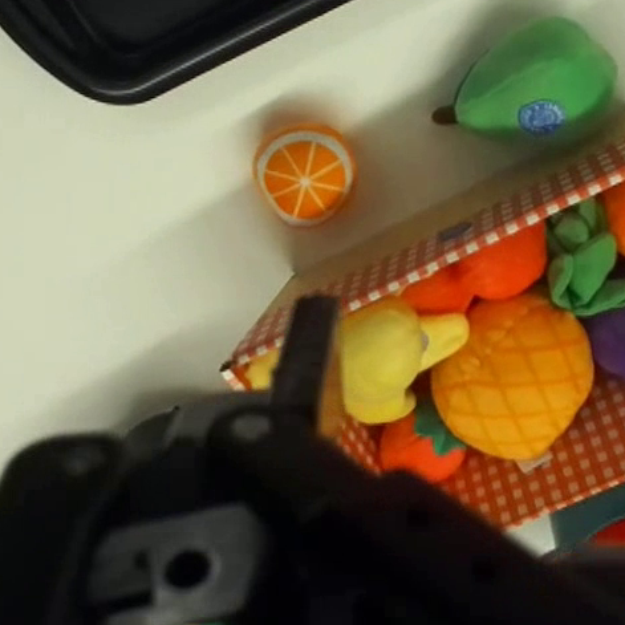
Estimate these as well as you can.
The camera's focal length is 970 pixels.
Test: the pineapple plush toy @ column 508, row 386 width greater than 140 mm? No
